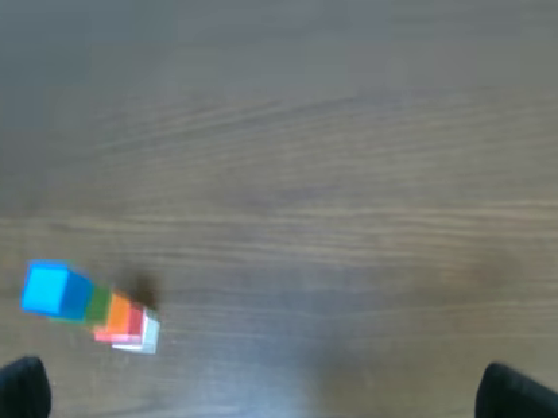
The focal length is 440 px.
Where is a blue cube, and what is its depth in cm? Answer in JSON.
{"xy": [59, 290], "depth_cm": 25.6}
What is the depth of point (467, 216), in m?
0.36
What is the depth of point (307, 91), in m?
0.43
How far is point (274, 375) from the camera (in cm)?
33.9
